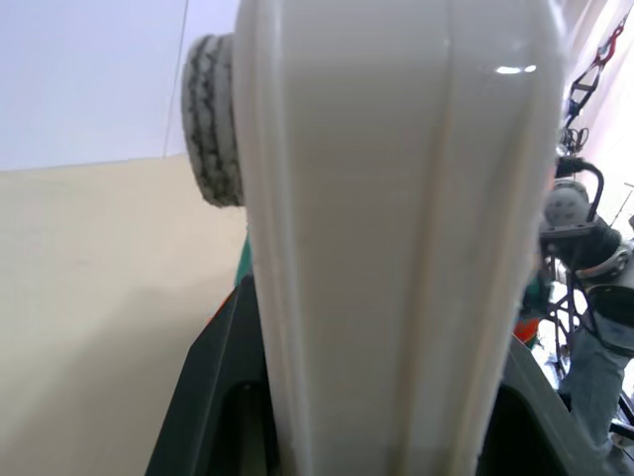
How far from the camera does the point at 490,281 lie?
62mm

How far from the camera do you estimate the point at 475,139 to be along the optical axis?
0.053m

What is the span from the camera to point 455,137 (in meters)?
0.053

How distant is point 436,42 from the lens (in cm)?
5.0

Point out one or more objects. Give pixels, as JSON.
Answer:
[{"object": "box", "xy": [396, 249]}]

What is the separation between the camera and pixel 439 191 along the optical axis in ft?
0.186

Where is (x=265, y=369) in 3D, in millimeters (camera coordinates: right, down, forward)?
(-8, 21, 63)

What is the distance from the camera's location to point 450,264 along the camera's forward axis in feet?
0.201

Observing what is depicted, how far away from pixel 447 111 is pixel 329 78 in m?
0.016

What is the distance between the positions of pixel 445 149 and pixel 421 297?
2.4 centimetres

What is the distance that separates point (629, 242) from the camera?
37.5 centimetres

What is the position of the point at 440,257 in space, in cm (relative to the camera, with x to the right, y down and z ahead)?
(1.9, 0.3, 6.1)

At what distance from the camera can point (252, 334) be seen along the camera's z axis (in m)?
0.067

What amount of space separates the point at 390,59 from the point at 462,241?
0.028 meters
